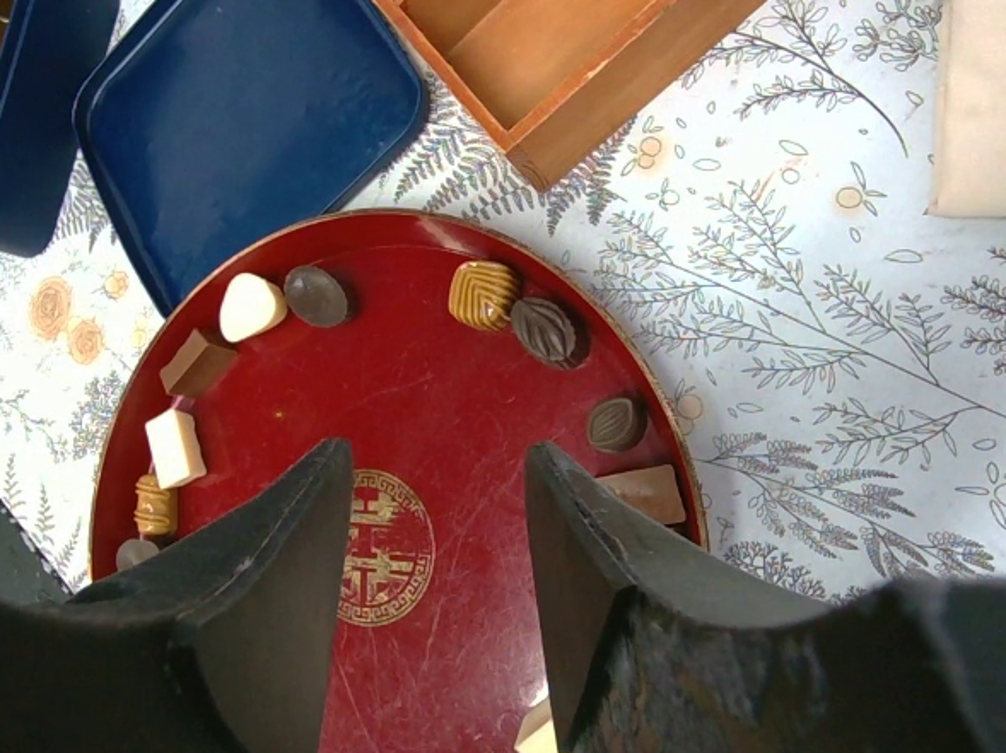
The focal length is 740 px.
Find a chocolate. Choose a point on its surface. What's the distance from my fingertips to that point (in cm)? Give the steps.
Where the fingertips would meet: at (436, 458), depth ≈ 14.9 cm
Chocolate: at (617, 419), depth ≈ 28.4 cm
Forward = object depth − fingertip depth = 28.4 − 14.9 = 13.5 cm
Right of the fingertips ≈ 6.9 cm
Down from the fingertips ≈ 0.2 cm
Total distance = √(forward² + right² + down²) = √(13.5² + 6.9² + 0.2²) = 15.2 cm
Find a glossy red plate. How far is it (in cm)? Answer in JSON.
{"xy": [405, 383], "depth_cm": 33.7}
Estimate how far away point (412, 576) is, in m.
0.33
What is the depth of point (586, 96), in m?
0.28
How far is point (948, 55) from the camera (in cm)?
24.1
